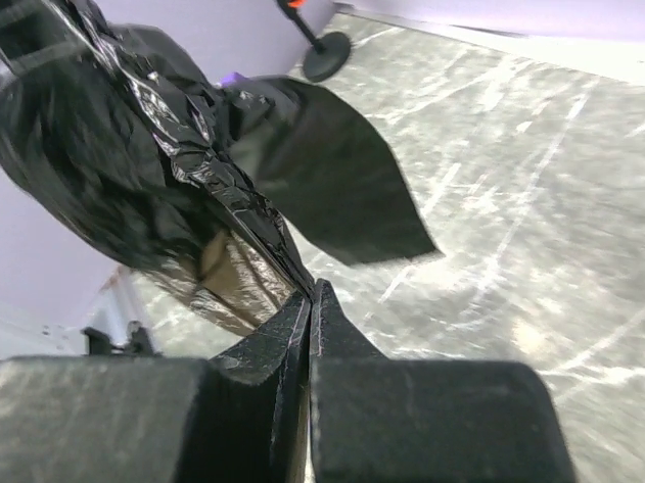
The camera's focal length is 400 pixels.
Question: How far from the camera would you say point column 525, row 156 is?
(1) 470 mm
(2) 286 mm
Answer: 1

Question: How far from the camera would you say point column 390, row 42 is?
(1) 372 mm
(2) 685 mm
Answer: 2

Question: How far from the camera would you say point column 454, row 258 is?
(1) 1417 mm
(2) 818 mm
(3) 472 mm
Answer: 3

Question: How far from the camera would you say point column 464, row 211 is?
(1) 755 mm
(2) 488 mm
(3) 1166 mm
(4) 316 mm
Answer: 2

